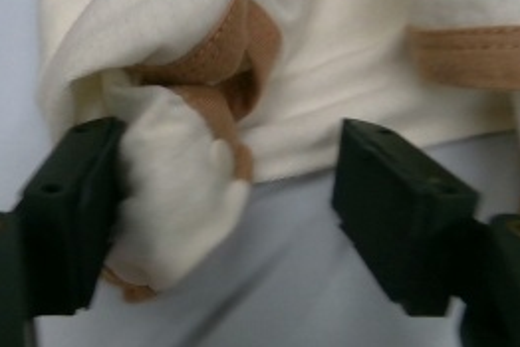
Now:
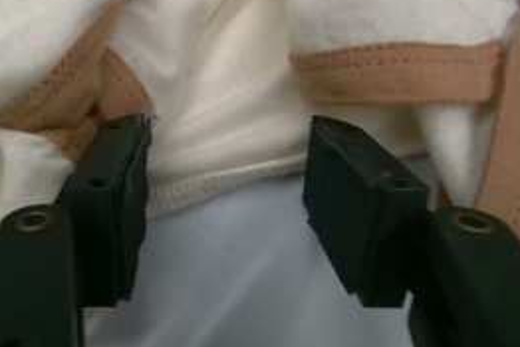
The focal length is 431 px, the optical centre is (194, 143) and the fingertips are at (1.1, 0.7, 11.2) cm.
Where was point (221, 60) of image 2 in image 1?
[332, 6]
